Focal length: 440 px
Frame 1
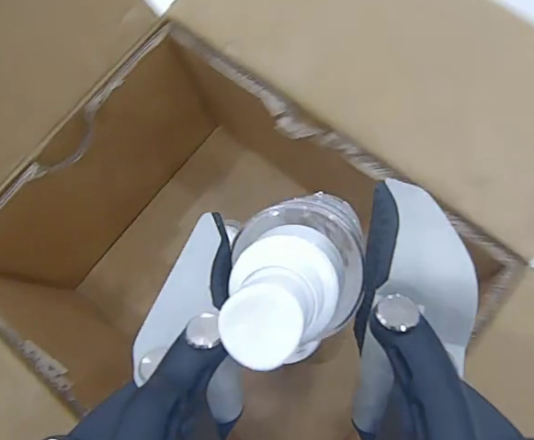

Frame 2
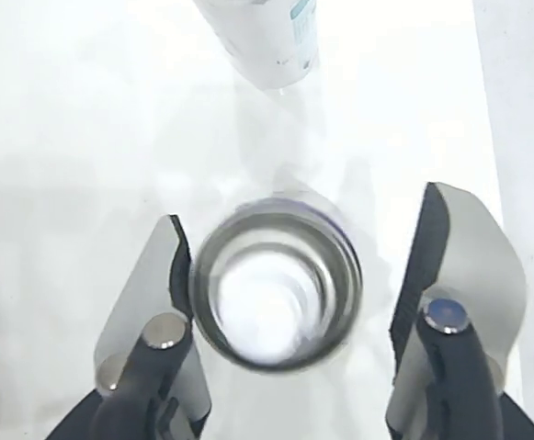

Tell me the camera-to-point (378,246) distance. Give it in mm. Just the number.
202
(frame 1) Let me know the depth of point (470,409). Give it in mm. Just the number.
71
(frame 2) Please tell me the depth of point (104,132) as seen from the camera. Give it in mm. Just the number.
213
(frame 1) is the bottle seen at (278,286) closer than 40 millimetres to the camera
no
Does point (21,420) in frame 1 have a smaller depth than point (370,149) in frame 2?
no
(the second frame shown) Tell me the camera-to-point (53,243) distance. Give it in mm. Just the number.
222
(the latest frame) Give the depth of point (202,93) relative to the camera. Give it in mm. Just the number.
206
